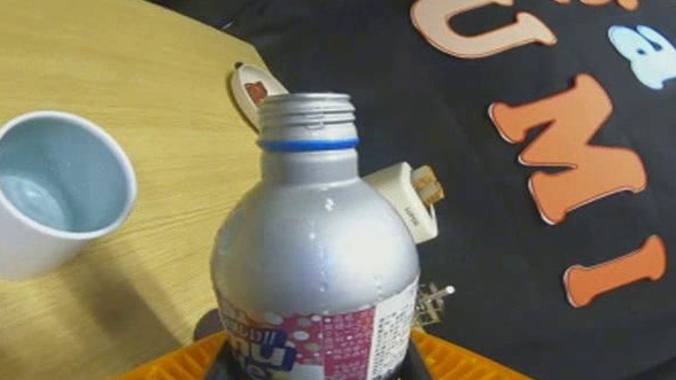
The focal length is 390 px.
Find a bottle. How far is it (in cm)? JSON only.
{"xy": [313, 272], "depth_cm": 9.1}
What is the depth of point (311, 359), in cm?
9.6
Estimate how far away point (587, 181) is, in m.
0.683
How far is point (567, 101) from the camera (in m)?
0.675
